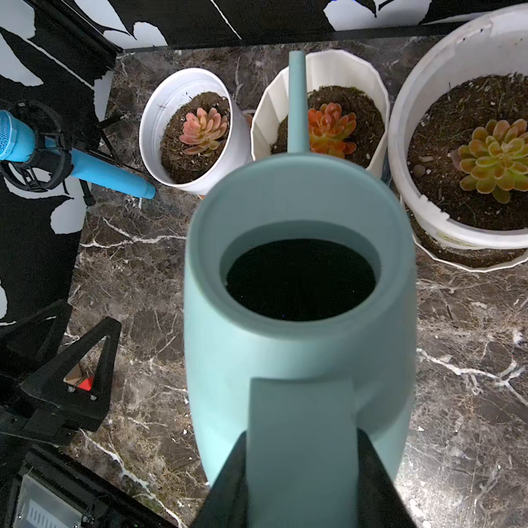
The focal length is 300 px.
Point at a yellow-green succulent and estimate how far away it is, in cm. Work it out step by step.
Position in the image: (503, 156)
Opposite edges: (482, 126), (517, 190)
Size in pixels = √((517 - 482)² + (190 - 126)²) = 73 px
Physical size ≈ 5.7 cm
Depth = focal length × physical size / size in pixels = 300 × 5.7 / 73 = 23.4 cm
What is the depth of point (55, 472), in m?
0.541
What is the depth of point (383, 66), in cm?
38.7
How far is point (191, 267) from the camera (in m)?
0.089
